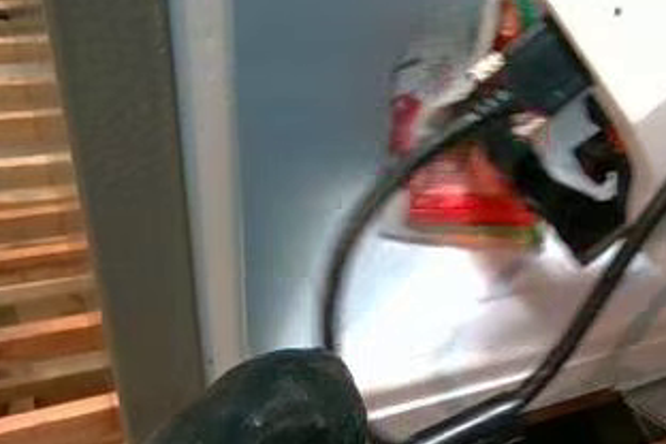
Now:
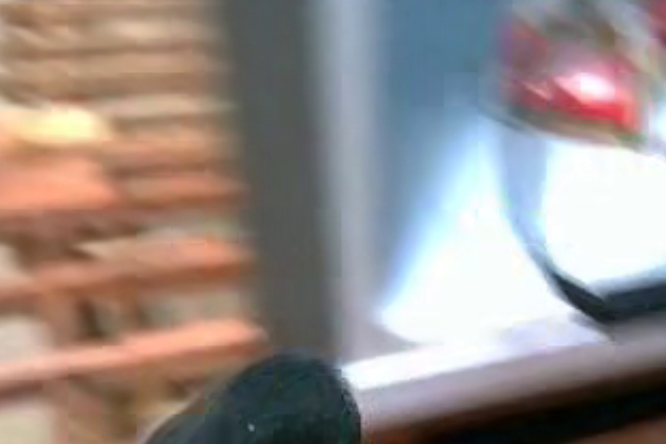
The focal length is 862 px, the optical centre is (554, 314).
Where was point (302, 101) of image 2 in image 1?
[159, 196]
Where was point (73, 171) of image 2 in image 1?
out of view
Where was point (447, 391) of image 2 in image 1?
out of view
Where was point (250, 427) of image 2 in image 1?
on the gripper
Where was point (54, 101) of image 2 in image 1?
out of view
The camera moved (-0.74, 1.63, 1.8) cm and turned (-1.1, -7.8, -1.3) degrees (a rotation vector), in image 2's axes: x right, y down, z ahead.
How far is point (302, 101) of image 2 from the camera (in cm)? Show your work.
In image 1: (159, 196)
Lens distortion: small
Corrected for the turn = (159, 196) rotated by (1.1, 7.8, 1.3) degrees = (295, 178)
Parallax in y = 178 - 101 = 77 px
Pixels from centre = 178 - 314 = -136 px
Depth = (focal length * move down - pixels from centre * move ahead) / parallax = (862 * 1.63 - (-136) * 1.8) / 77 = (1405.06 - (-244.8)) / 77 = 1649.86 / 77 = 21.4 cm
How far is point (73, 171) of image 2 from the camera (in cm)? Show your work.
In image 1: out of view, so can't triangulate
Depth by eye: about 35.9 cm
